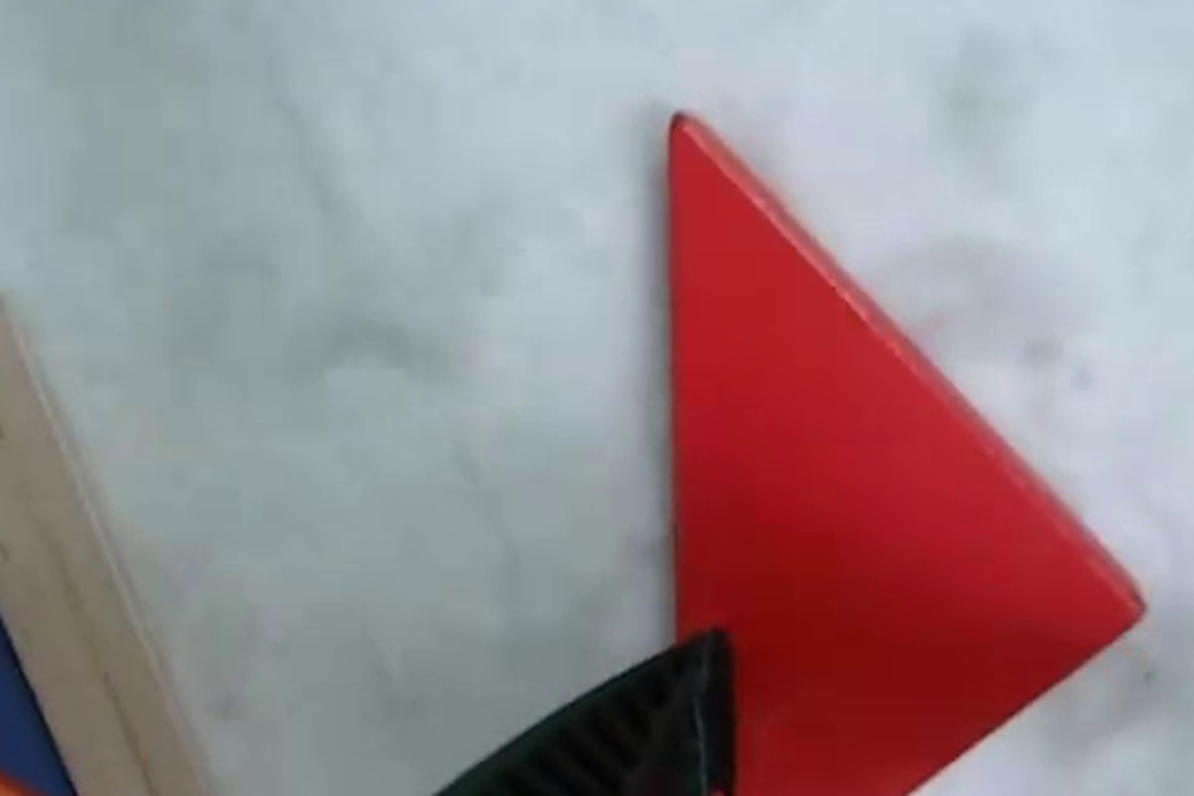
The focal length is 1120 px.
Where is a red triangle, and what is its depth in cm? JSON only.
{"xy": [901, 584], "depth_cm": 12.7}
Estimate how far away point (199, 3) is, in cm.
11.5
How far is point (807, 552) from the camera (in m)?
0.128
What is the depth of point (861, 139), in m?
0.112
